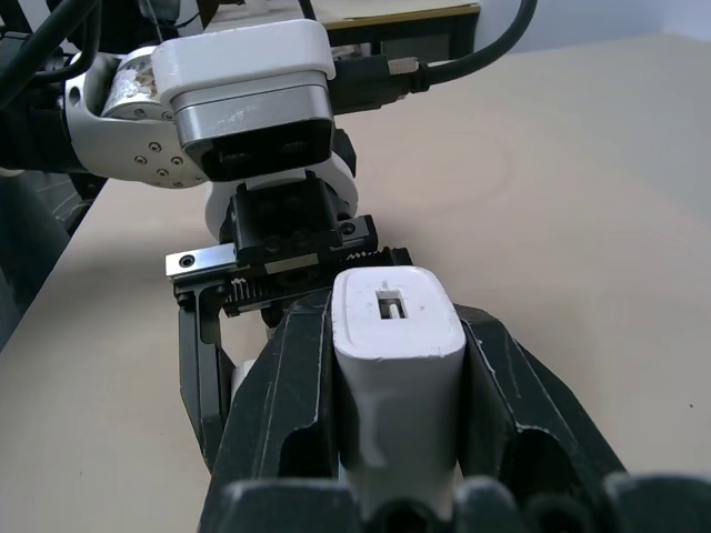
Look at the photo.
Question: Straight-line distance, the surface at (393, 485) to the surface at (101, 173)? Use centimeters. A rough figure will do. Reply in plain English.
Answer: ~22 centimetres

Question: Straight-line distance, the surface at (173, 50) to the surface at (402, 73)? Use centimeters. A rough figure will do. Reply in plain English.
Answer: ~6 centimetres

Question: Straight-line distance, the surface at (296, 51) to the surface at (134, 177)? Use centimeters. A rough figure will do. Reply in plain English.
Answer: ~16 centimetres

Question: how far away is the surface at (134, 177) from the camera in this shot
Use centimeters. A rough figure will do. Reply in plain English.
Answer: About 23 centimetres.

